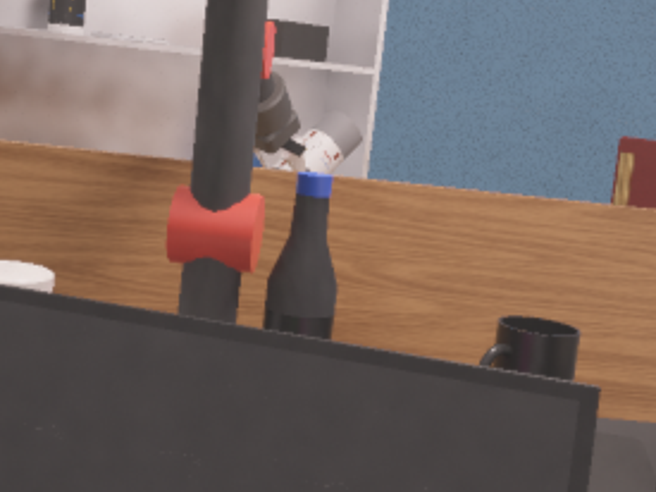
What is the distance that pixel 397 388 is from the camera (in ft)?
1.915

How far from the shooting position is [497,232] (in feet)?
4.744

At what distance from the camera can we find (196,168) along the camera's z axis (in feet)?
3.202

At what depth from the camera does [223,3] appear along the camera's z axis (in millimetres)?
935

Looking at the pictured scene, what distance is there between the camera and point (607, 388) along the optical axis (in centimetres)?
149.2

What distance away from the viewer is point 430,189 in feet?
4.690

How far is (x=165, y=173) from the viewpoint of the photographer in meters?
1.398

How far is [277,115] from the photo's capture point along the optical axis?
138.9cm

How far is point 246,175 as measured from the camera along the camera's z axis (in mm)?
981
